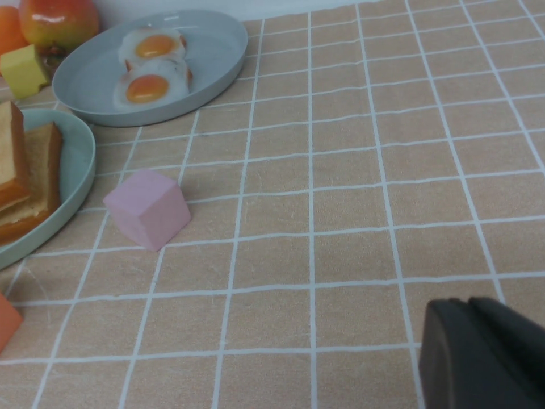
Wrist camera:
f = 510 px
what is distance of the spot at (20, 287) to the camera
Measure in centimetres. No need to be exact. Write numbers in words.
Thirty-three centimetres
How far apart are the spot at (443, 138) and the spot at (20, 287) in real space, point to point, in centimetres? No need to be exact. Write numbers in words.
Thirty centimetres
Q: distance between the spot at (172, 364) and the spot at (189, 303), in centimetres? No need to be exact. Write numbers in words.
Four centimetres
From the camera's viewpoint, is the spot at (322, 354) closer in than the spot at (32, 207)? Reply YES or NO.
YES
